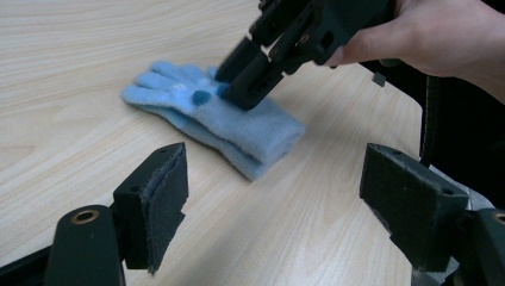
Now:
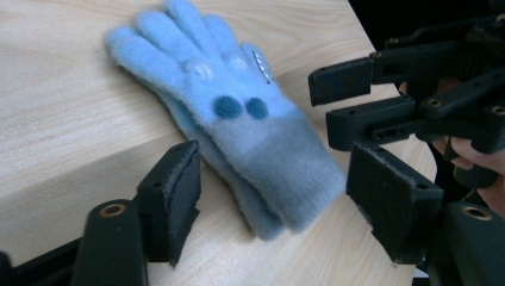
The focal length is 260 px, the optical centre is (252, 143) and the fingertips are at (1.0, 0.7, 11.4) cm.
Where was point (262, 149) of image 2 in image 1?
[232, 117]
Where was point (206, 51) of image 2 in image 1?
[182, 81]
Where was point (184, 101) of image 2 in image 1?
[172, 105]
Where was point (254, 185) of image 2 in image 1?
[230, 140]
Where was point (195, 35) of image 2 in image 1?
[172, 74]
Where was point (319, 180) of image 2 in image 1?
[276, 127]
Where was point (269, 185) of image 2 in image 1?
[239, 136]
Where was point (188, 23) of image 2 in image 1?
[167, 71]
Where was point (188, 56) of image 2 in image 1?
[169, 85]
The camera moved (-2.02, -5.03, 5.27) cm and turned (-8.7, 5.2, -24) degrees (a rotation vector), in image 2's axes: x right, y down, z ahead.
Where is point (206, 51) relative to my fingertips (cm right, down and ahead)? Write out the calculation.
Match in image 1: (182, 81)
Lens distortion: small
With the camera's turn undone = (182, 81) rotated by (8.7, -5.2, 24) degrees = (195, 5)
Parallax in y = 5 - 51 = -46 px
Pixels from centre = 5 - 143 = -138 px
Depth = (focal length * move down - pixels from centre * move ahead) / parallax = (260 * (-5.03) - (-138) * 5.27) / (-46) = (-1307.8 - (-727.26)) / (-46) = -580.54 / (-46) = 12.6 cm
Right of the camera = (x - centre x) * depth / focal length = (206 - 252) * 12.6 / 260 = -2.2 cm
Down from the camera = (y - centre y) * depth / focal length = (51 - 143) * 12.6 / 260 = -4.5 cm
From the fingertips = (right, down, depth) - fingertips = (-2.2, -4.5, 12.6) - (1.0, 0.7, 11.4) = (-3.2, -5.2, 1.2) cm
Between the fingers? no
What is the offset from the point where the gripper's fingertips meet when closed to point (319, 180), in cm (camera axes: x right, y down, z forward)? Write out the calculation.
Match in image 1: (276, 127)
Lens distortion: small
With the camera's turn undone = (276, 127) rotated by (8.7, -5.2, 24) degrees = (266, 95)
Parallax in y = 95 - 180 = -85 px
Pixels from centre = 95 - 143 = -48 px
Depth = (focal length * move down - pixels from centre * move ahead) / parallax = (260 * (-5.03) - (-48) * 5.27) / (-85) = (-1307.8 - (-252.96)) / (-85) = -1054.84 / (-85) = 12.4 cm
Right of the camera = (x - centre x) * depth / focal length = (319 - 252) * 12.4 / 260 = 3.2 cm
Down from the camera = (y - centre y) * depth / focal length = (180 - 143) * 12.4 / 260 = 1.8 cm
From the fingertips = (right, down, depth) - fingertips = (3.2, 1.8, 12.4) - (1.0, 0.7, 11.4) = (2.2, 1.1, 1.0) cm
Between the fingers? maybe
